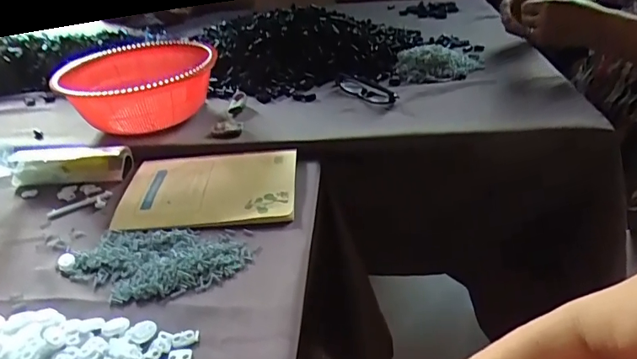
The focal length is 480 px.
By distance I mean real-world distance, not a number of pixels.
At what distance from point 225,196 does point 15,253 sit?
0.766 ft

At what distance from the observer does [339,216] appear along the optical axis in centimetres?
73.4

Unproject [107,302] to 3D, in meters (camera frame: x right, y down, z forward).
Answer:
(-0.198, 0.115, 0.448)

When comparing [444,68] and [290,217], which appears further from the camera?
[444,68]

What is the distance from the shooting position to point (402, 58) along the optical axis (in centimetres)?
85.3

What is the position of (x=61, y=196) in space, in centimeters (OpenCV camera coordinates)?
(-33.4, 2.2, 62.0)

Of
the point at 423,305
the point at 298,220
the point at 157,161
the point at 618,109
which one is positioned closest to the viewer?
the point at 298,220

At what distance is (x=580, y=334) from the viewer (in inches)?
12.14

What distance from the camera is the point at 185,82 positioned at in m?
0.67

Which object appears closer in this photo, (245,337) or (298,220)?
(245,337)

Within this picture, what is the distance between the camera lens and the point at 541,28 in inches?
31.70

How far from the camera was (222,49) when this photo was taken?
916 mm

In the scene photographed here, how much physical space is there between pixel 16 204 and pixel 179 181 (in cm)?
21.5

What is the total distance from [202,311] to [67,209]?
275 mm

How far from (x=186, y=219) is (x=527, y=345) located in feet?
1.23

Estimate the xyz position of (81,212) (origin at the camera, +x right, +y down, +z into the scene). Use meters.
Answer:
(-0.289, 0.041, 0.583)

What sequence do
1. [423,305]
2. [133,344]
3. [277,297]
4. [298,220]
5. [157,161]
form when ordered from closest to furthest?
[133,344]
[277,297]
[298,220]
[157,161]
[423,305]

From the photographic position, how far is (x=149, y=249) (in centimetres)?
50.0

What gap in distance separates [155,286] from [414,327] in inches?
28.33

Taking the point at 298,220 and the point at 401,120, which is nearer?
the point at 298,220

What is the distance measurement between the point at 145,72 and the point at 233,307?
0.59 meters

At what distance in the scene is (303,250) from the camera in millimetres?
502

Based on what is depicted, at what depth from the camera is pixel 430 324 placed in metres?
1.04
